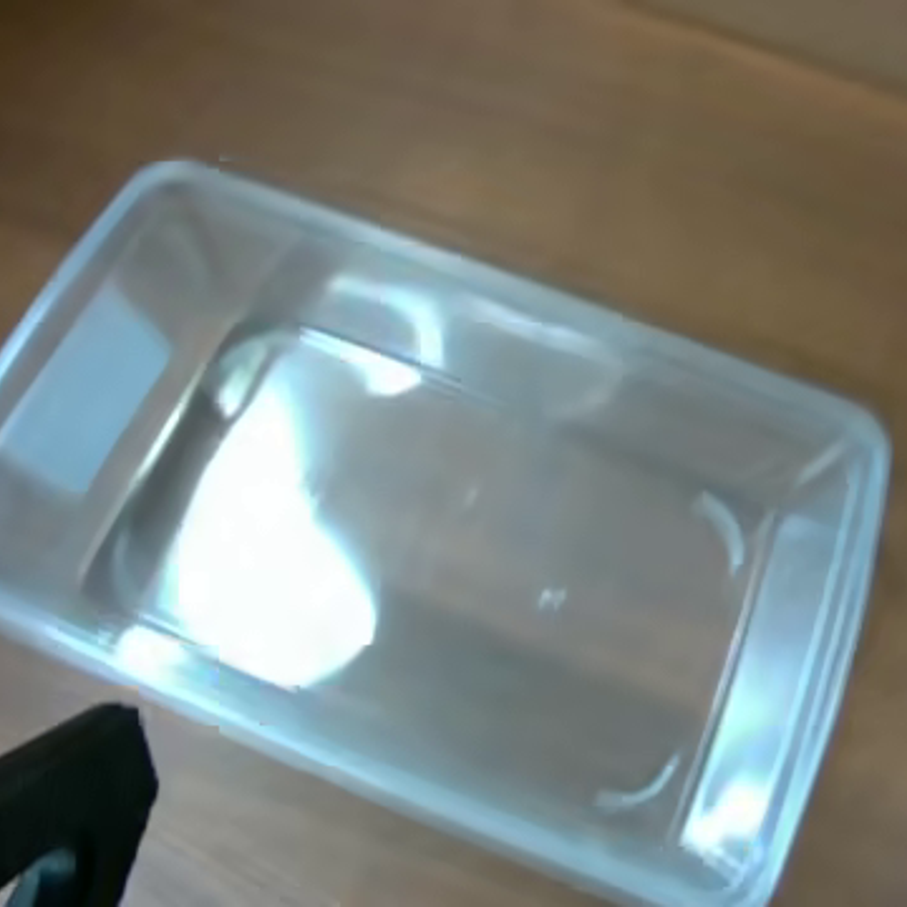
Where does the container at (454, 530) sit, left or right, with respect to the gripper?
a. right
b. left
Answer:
b
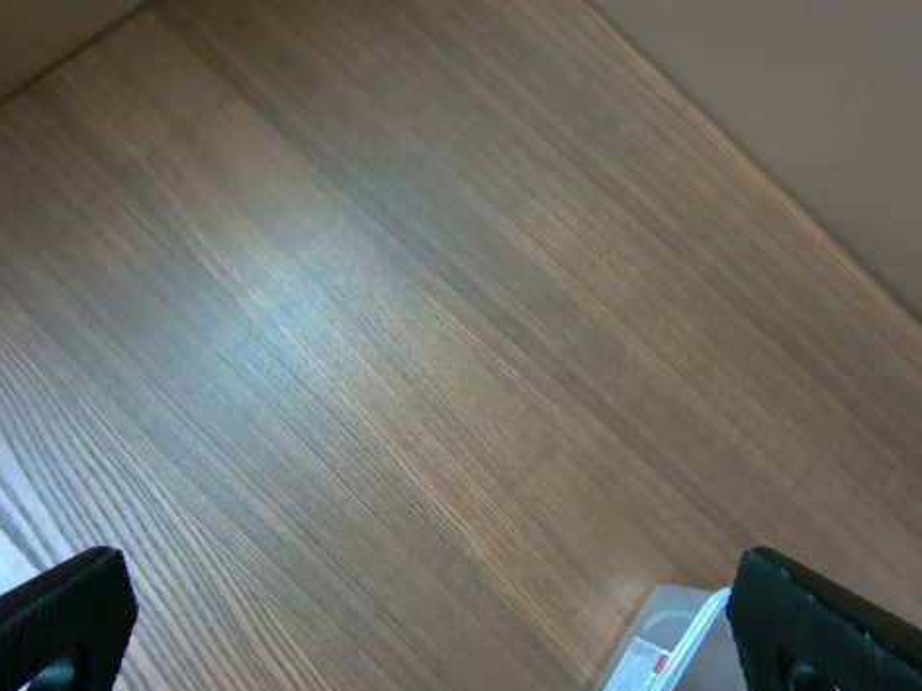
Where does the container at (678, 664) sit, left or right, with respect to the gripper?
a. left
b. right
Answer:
b
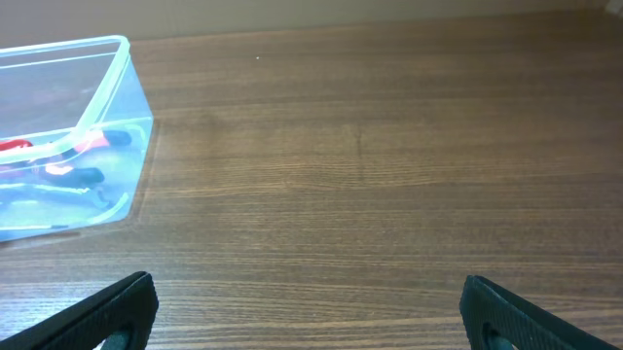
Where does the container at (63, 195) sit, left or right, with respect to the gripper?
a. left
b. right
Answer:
a
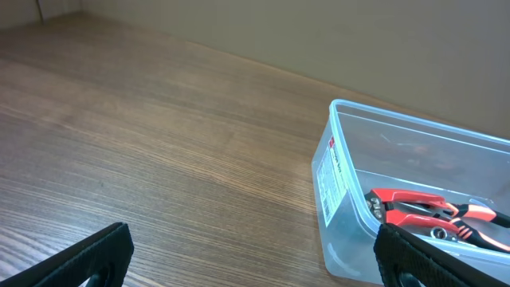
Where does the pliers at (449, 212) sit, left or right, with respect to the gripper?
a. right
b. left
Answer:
a
